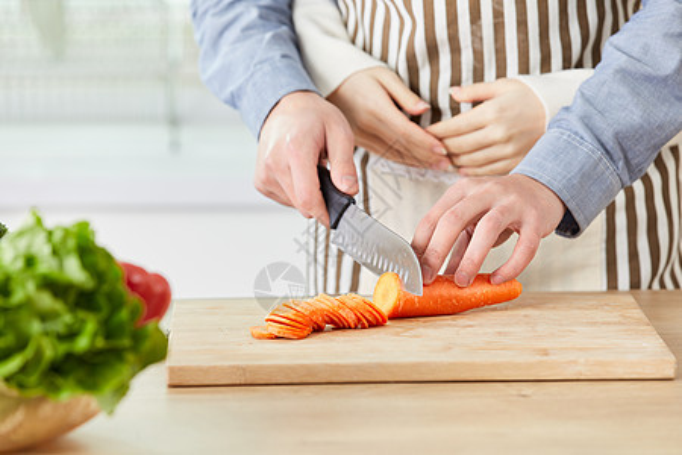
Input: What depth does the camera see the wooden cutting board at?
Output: I'd estimate 1025 millimetres.
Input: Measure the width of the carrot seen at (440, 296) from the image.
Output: Around 33 millimetres, I'd say.
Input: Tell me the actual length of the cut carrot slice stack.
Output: Approximately 104 millimetres.
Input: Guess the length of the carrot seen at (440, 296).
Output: 122 millimetres.
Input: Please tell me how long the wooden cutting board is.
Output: I'd guess 373 millimetres.
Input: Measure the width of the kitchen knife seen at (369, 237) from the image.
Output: roughly 37 millimetres
